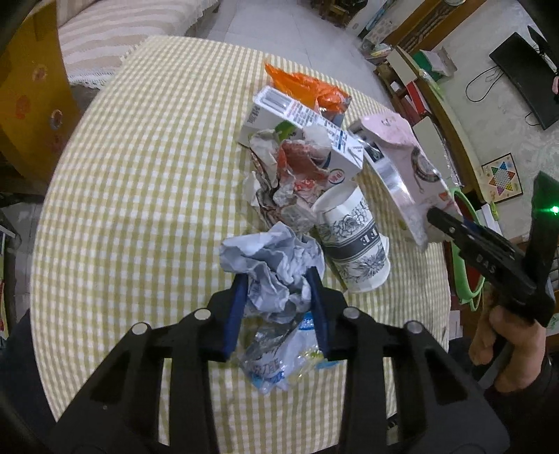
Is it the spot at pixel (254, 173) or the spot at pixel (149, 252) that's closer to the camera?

the spot at pixel (149, 252)

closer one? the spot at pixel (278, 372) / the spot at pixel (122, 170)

the spot at pixel (278, 372)

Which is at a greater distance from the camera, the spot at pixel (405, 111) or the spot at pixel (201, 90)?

the spot at pixel (405, 111)

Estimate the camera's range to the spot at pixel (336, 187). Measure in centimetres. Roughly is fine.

17 centimetres

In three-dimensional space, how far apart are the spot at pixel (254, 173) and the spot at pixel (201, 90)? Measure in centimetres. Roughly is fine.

13 centimetres

